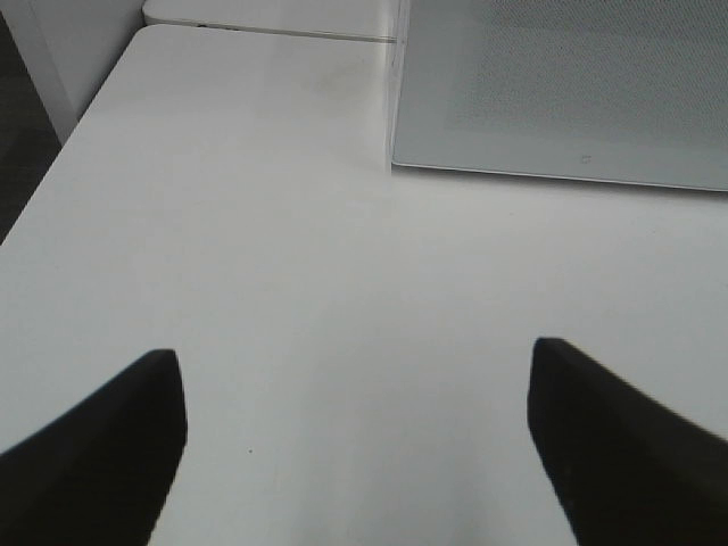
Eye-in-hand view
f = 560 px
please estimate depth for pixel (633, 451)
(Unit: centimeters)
Pixel (633, 451) sits about 8.2 cm away.
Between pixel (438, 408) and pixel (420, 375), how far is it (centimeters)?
I'd say 2.7 cm.
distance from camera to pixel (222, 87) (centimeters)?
64.0 cm, roughly.
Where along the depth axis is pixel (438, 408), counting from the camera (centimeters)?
38.6 cm.
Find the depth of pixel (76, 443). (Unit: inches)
It's 3.2 in away.
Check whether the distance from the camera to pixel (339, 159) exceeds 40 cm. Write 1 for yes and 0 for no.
1
